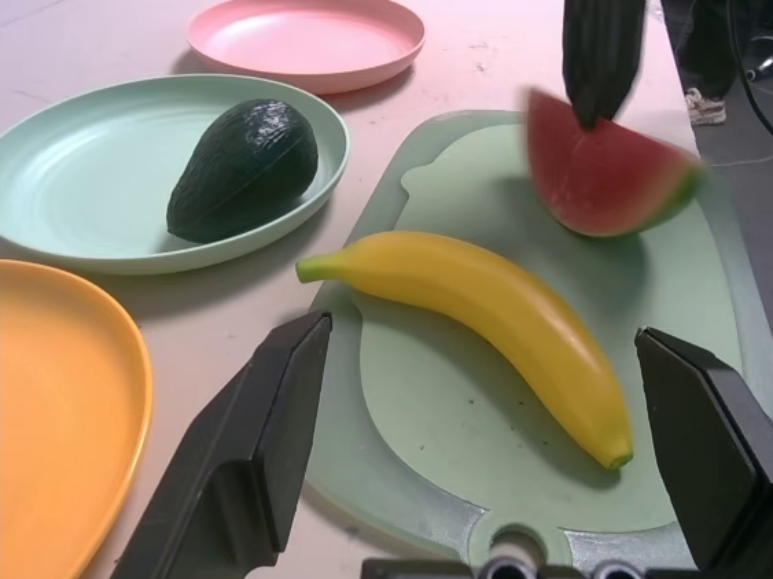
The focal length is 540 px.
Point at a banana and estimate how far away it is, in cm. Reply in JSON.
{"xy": [449, 276], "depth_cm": 24.8}
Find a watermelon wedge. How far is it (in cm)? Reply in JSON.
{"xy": [608, 180], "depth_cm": 27.3}
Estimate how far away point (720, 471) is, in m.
0.089
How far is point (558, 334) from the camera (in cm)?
22.4
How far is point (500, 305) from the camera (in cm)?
23.7
